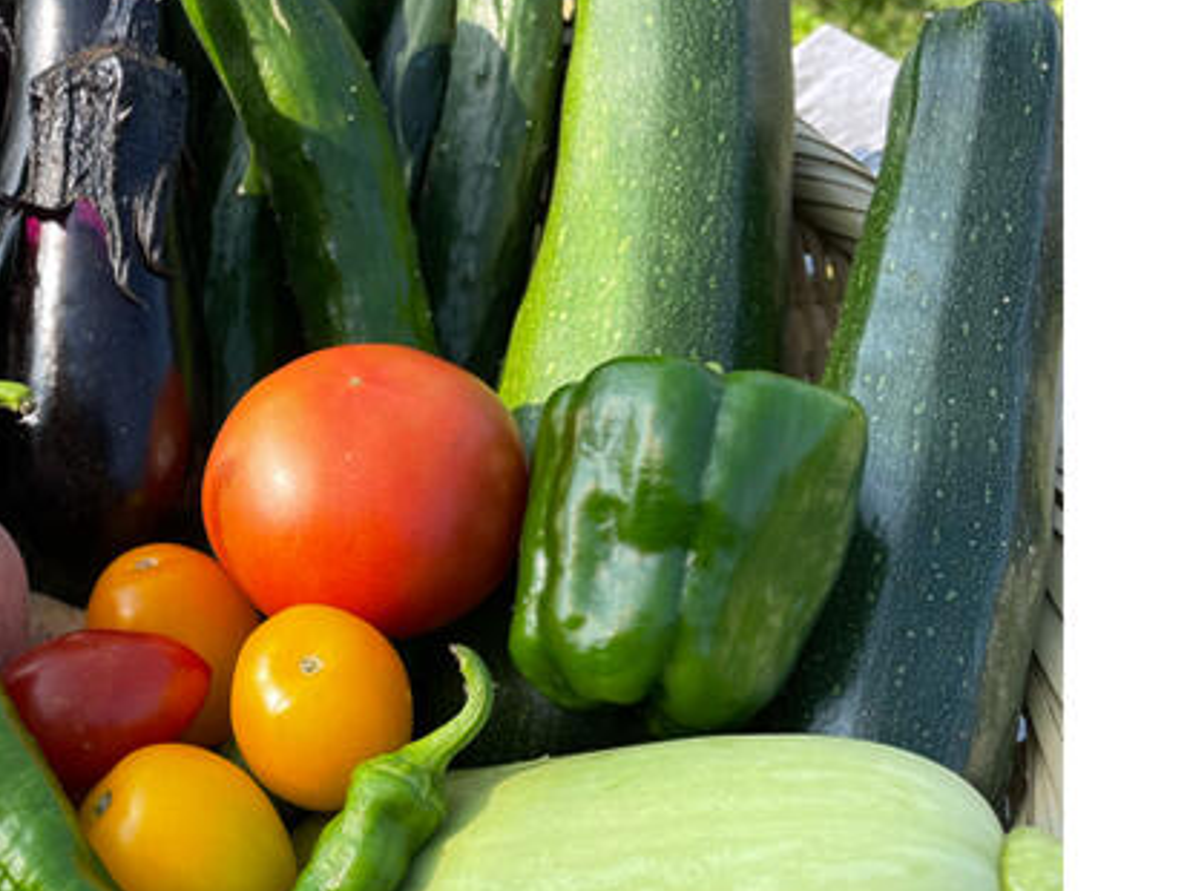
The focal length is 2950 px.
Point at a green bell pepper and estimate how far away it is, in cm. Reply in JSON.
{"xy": [682, 536], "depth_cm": 66.7}
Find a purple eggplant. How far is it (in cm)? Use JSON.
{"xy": [99, 291], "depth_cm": 73.1}
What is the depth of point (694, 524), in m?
0.67
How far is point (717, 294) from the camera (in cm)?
76.4
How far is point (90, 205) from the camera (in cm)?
73.5
